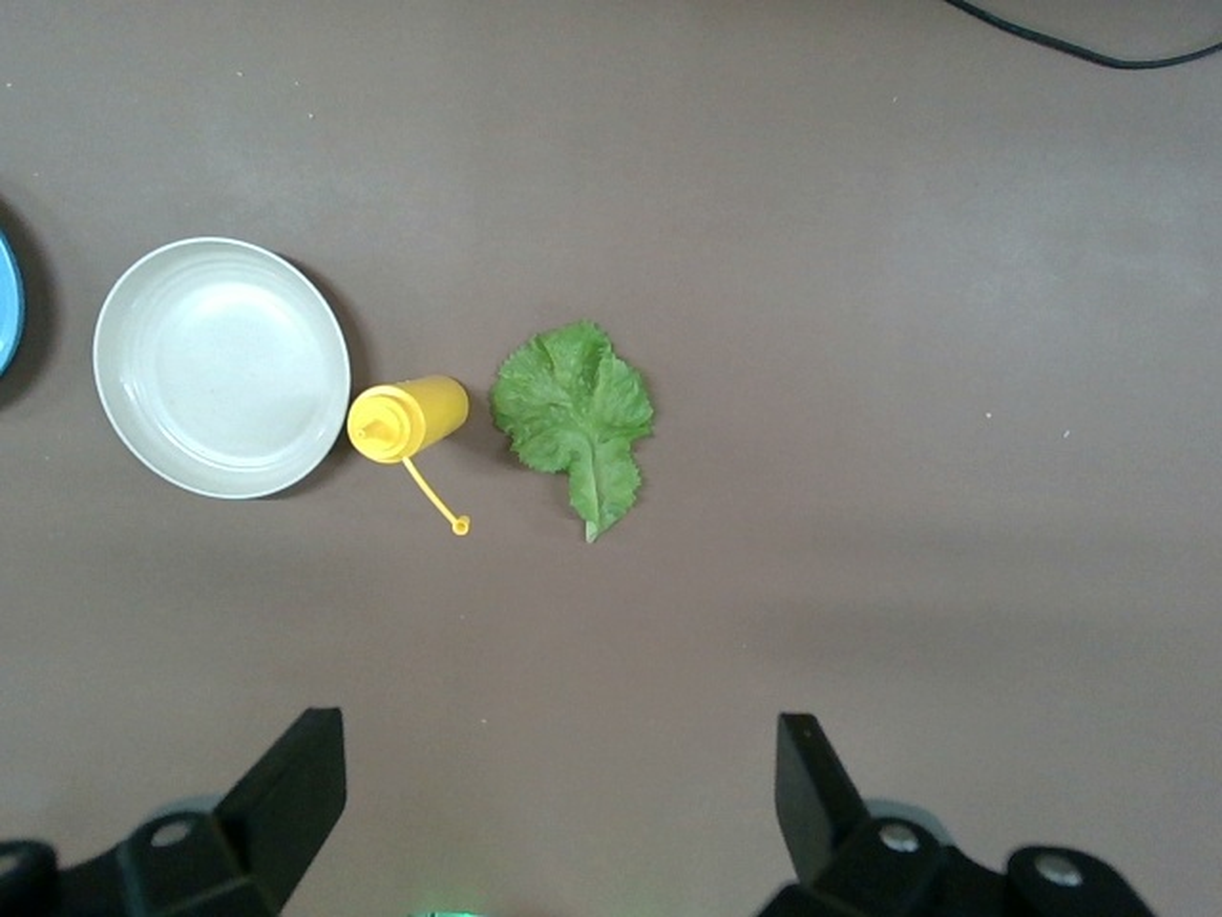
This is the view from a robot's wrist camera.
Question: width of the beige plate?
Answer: 19.9 centimeters.

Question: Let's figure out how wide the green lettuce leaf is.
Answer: 14.4 centimeters.

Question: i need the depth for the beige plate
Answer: 57.9 centimeters.

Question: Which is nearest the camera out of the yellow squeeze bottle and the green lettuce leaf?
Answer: The yellow squeeze bottle.

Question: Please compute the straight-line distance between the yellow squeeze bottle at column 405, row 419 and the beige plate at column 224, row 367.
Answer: 23.8 centimeters.

